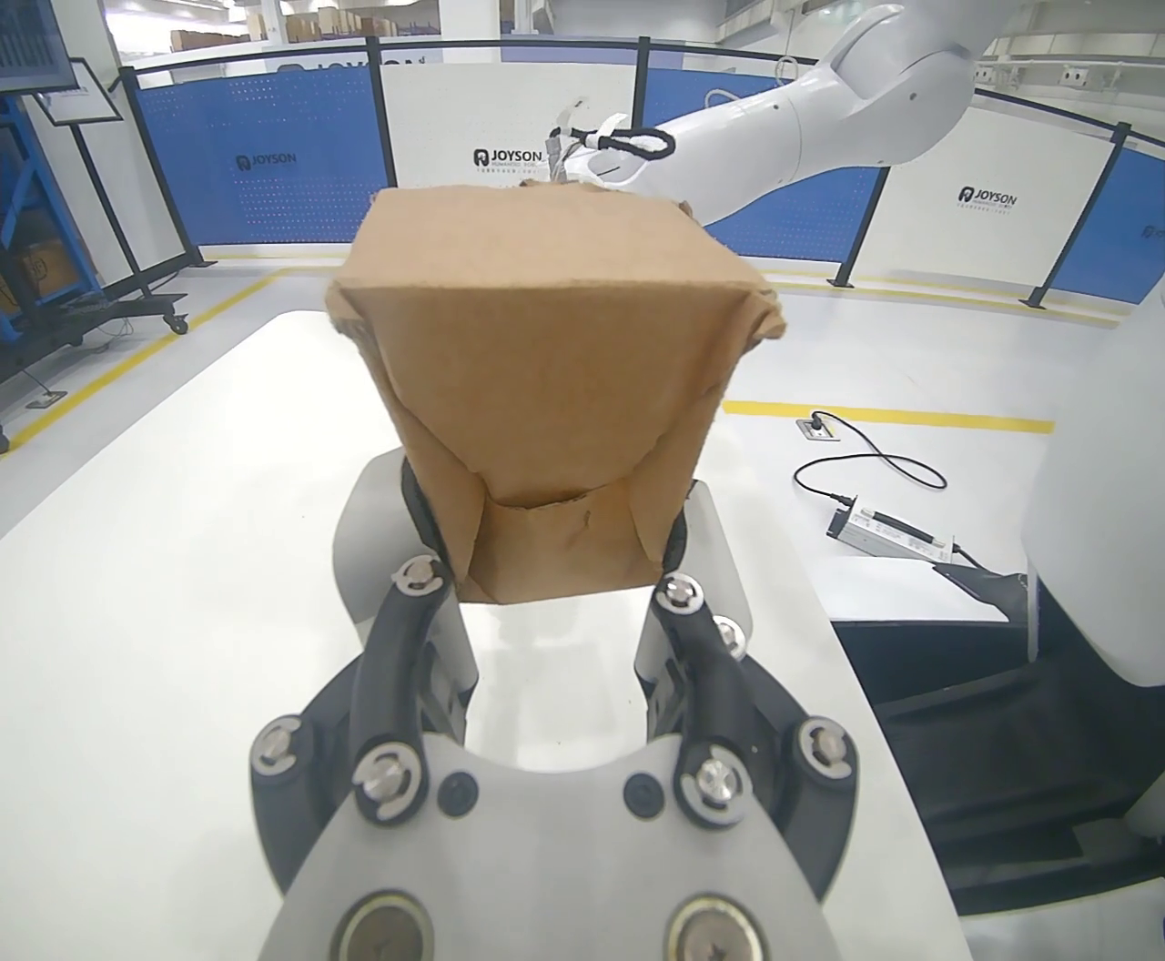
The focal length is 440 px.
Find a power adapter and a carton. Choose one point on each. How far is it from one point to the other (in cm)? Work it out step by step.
Power adapter: at (886, 533), depth ≈ 107.4 cm
Carton: at (548, 348), depth ≈ 7.3 cm
Difference across the image ≈ 85.0 cm
Depth difference = 107.4 - 7.3 = 100.1 cm
Distance = sqrt(difference across the image^2 + depth difference^2) = sqrt(85.0^2 + 100.1^2) = 131.3 cm
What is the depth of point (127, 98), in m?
2.188
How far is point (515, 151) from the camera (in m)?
2.398
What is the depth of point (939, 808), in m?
0.447
